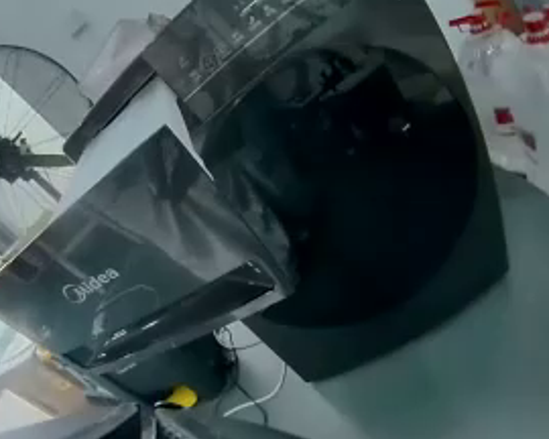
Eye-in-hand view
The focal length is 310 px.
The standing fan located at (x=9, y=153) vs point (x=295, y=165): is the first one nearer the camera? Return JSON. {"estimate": false}
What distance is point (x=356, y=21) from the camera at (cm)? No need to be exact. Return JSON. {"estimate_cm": 41}
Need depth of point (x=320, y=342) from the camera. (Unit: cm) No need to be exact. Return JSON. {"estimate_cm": 69}
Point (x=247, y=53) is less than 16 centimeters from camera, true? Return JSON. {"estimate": false}
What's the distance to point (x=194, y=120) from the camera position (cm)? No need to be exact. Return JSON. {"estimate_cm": 42}
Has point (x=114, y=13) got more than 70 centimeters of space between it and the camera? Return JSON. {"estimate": true}
